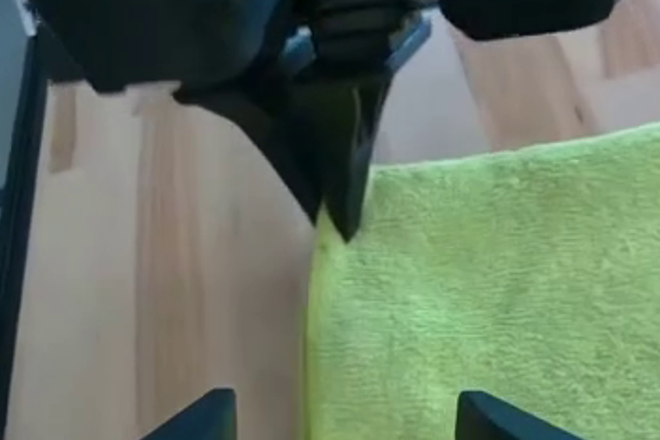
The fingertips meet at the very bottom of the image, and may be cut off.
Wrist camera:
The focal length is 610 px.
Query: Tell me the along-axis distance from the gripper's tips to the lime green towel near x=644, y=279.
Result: Roughly 4.4 in
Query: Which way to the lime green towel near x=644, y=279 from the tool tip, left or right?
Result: Right
